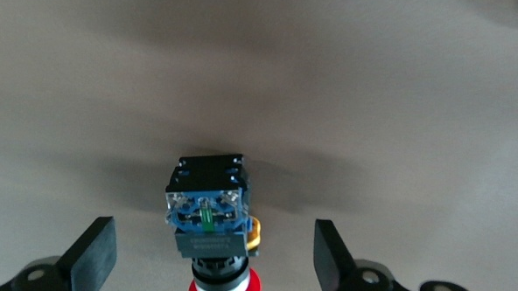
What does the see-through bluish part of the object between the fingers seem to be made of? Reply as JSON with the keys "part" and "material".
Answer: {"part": "see-through bluish section", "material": "clear plastic"}
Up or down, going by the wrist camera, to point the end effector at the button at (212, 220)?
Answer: Go up to aim at the button at (212, 220).
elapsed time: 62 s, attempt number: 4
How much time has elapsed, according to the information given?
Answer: The elapsed time is 62 s.
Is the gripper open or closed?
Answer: The gripper is open.
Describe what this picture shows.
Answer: Two dark gripper fingers sit on either side of a small device with a black top, a clear bluish body and a red part at the bottom, against a plain greyish-beige surface.
